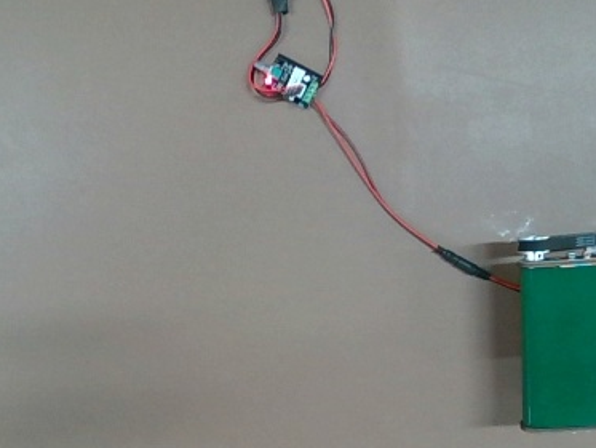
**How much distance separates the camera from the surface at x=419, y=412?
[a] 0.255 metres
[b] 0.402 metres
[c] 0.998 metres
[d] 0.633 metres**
[d] 0.633 metres

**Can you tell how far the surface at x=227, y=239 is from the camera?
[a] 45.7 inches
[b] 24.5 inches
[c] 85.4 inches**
[b] 24.5 inches

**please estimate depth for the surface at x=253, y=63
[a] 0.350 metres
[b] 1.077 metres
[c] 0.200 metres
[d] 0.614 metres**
[d] 0.614 metres

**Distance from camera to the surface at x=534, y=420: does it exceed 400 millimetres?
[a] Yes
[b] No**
[a] Yes

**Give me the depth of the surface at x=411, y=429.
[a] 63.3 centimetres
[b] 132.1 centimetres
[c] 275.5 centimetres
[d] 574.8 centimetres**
[a] 63.3 centimetres

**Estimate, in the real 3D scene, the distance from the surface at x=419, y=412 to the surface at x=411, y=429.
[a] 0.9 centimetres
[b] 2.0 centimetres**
[b] 2.0 centimetres

